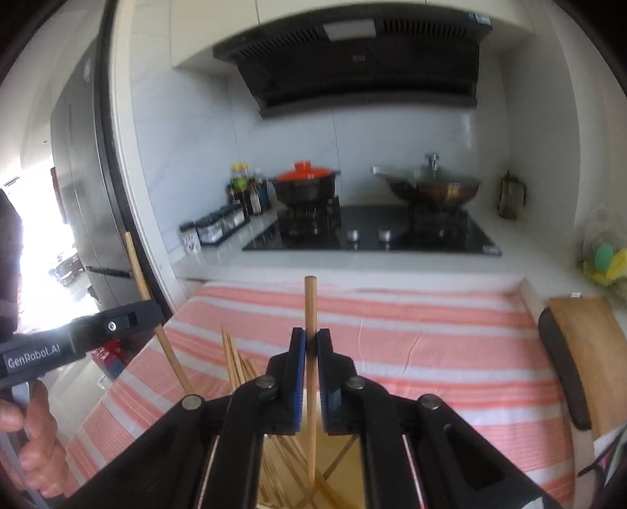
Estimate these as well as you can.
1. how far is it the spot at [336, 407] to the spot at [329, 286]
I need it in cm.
Roughly 50.7cm
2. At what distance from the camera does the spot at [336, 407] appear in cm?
Roughly 7.2cm
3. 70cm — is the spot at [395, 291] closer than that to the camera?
Yes
